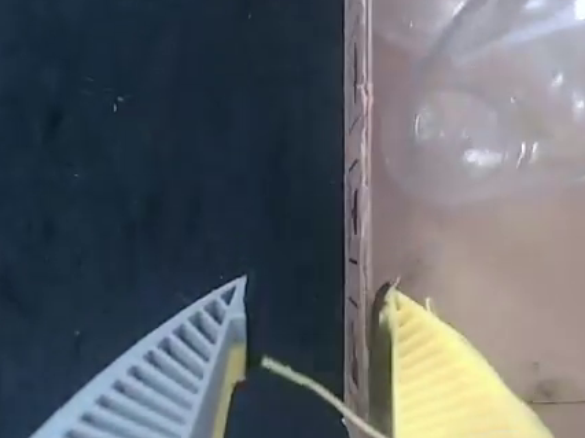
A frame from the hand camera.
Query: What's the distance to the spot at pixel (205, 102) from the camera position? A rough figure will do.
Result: 174 mm
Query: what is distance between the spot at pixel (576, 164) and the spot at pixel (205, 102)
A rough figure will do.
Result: 103 mm
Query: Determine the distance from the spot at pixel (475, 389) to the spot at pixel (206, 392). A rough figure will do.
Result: 43 mm
